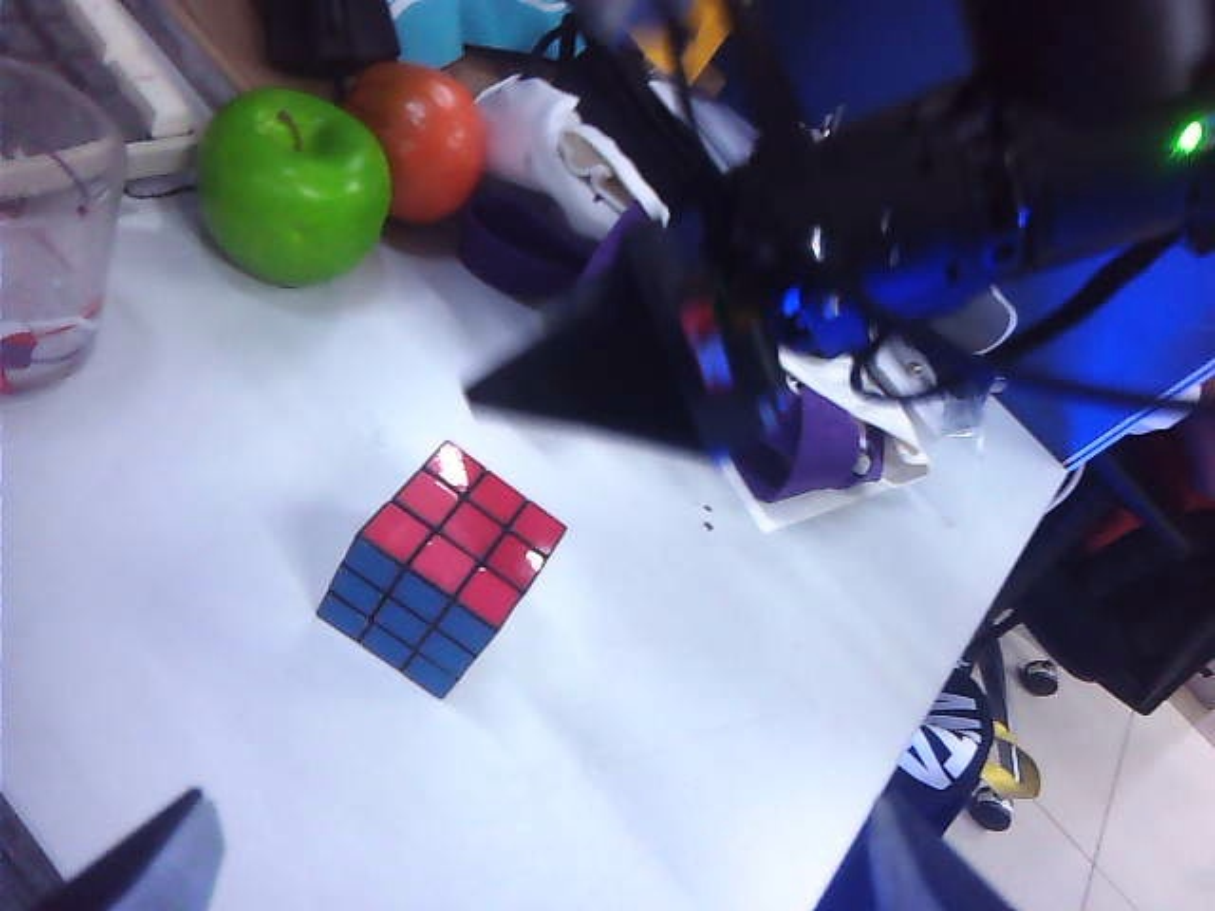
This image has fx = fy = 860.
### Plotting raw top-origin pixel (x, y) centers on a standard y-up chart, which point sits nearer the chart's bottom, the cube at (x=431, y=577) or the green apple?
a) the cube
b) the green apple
b

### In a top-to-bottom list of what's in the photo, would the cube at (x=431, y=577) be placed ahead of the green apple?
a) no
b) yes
a

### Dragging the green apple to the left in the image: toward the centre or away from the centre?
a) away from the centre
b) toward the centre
a

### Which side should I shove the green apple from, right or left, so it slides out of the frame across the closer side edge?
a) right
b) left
a

